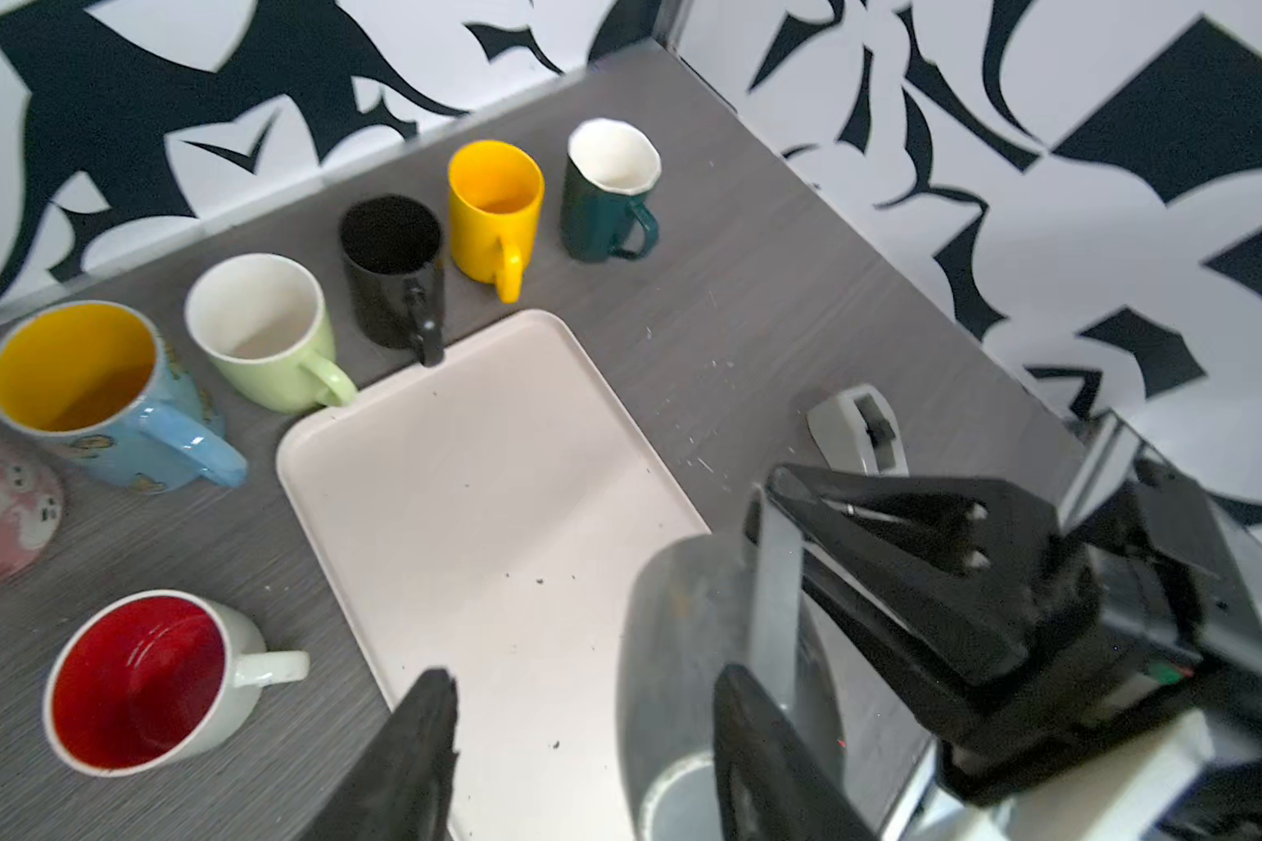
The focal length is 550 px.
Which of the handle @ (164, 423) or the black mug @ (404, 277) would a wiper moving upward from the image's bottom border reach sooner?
the handle
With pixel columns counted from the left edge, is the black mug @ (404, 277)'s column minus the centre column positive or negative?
negative
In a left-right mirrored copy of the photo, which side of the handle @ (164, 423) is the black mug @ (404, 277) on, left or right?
left
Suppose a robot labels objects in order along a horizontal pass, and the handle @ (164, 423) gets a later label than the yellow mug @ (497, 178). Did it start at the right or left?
right
